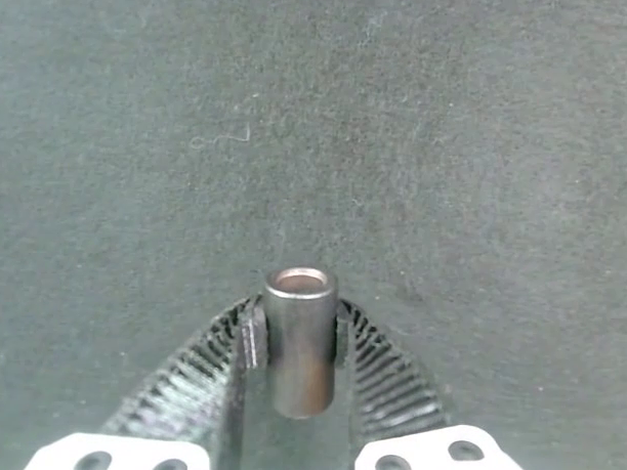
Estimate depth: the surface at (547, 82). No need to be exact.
It's 0.16 meters away.
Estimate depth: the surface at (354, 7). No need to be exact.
It's 0.17 meters away.
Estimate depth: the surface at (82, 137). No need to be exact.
It's 0.17 meters away.
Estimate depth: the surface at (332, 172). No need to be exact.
It's 0.16 meters away.
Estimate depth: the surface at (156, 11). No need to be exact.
It's 0.17 meters away.
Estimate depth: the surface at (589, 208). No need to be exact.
It's 0.15 meters away.
